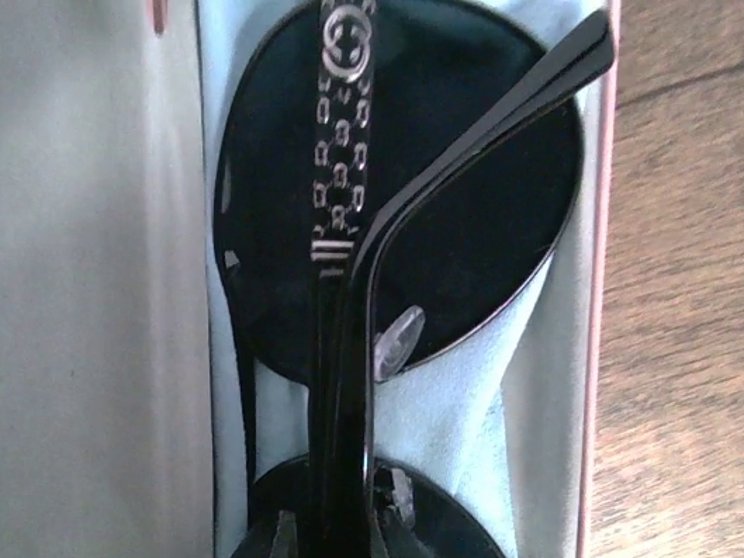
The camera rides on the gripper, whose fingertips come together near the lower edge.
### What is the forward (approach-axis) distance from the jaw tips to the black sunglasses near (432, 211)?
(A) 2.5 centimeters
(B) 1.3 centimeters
(A)

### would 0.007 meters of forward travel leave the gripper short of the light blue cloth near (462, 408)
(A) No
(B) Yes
(B)

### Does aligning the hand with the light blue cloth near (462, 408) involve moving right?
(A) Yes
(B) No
(A)

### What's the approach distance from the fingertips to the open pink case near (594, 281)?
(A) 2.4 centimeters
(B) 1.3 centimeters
(A)

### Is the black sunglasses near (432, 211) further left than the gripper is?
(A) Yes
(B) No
(B)

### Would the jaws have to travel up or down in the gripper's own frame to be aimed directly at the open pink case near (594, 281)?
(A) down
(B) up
(B)

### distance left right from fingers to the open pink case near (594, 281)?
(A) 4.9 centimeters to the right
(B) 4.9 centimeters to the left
(A)

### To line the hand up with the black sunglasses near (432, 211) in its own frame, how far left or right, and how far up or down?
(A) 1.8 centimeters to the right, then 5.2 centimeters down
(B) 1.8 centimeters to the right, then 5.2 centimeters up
(B)

